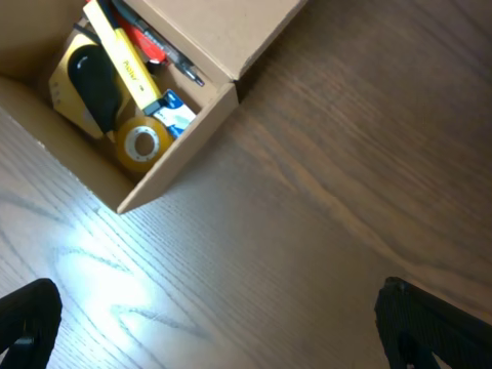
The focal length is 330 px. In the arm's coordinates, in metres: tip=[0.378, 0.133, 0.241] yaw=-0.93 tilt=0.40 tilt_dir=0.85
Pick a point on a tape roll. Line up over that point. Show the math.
Tape roll: pixel (137, 157)
Spot straight below the gripper: (236, 208)
Gap right in the picture ~ -0.099 m
Gap up in the picture ~ 0.053 m
Picture right, in the arm's axes = (cos(yaw), sin(yaw)) = (cos(-0.93), sin(-0.93)) = (0.598, -0.802)
Picture up, in the arm's axes = (-sin(yaw), cos(yaw)) = (0.802, 0.598)
Move = gap right * picture right + gap up * picture up = -0.099 * (0.598, -0.802) + 0.053 * (0.802, 0.598) = (-0.017, 0.111) m
New position = tip + move = (0.378, 0.133) + (-0.017, 0.111) = (0.361, 0.244) m
Length of the move = sqrt((-0.017)**2 + 0.111**2) = 0.112 m
Already lined up (within 0.02 m)? 0.112 >= 0.02, so no
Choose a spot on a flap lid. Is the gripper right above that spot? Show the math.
Flap lid: pixel (231, 27)
Spot straight below the gripper: (236, 208)
Gap right in the picture ~ -0.002 m
Gap up in the picture ~ 0.140 m
Picture right, in the arm's axes = (cos(yaw), sin(yaw)) = (cos(-0.93), sin(-0.93)) = (0.598, -0.802)
Picture up, in the arm's axes = (-sin(yaw), cos(yaw)) = (0.802, 0.598)
Move = gap right * picture right + gap up * picture up = -0.002 * (0.598, -0.802) + 0.140 * (0.802, 0.598) = (0.111, 0.085) m
New position = tip + move = (0.378, 0.133) + (0.111, 0.085) = (0.489, 0.218) m
Length of the move = sqrt(0.111**2 + 0.085**2) = 0.140 m
Lined up (within 0.02 m)? 0.140 >= 0.02, so no
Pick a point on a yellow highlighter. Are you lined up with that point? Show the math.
Yellow highlighter: pixel (121, 51)
Spot straight below the gripper: (236, 208)
Gap right in the picture ~ -0.109 m
Gap up in the picture ~ 0.153 m
Picture right, in the arm's axes = (cos(yaw), sin(yaw)) = (cos(-0.93), sin(-0.93)) = (0.598, -0.802)
Picture up, in the arm's axes = (-sin(yaw), cos(yaw)) = (0.802, 0.598)
Move = gap right * picture right + gap up * picture up = -0.109 * (0.598, -0.802) + 0.153 * (0.802, 0.598) = (0.058, 0.179) m
New position = tip + move = (0.378, 0.133) + (0.058, 0.179) = (0.436, 0.312) m
Length of the move = sqrt(0.058**2 + 0.179**2) = 0.188 m
Lined up (within 0.02 m)? 0.188 >= 0.02, so no
